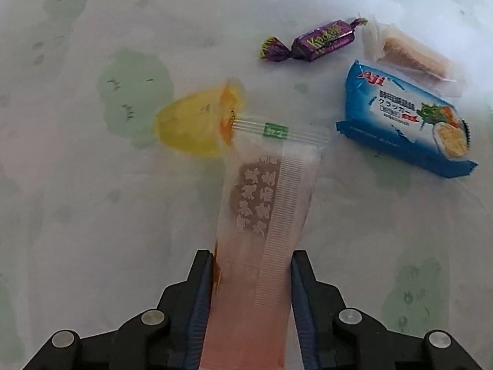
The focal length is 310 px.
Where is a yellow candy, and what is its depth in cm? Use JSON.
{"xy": [194, 125], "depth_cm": 13.9}
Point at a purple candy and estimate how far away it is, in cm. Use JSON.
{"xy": [332, 36], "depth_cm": 17.4}
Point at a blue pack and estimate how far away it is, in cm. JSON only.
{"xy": [392, 116], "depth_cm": 15.0}
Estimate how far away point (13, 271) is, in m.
0.129
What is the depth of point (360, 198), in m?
0.162
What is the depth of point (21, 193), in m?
0.140
